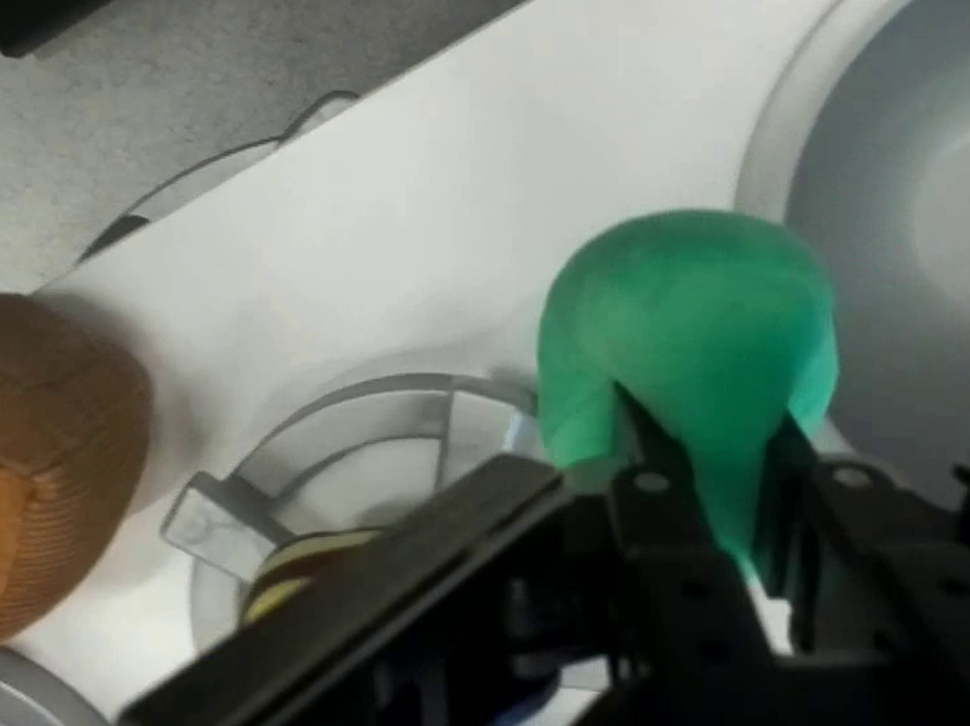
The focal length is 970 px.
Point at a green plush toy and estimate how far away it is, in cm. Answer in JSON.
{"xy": [684, 308], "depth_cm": 14.8}
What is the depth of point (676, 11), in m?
0.232
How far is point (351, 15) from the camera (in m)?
0.780
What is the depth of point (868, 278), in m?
0.239
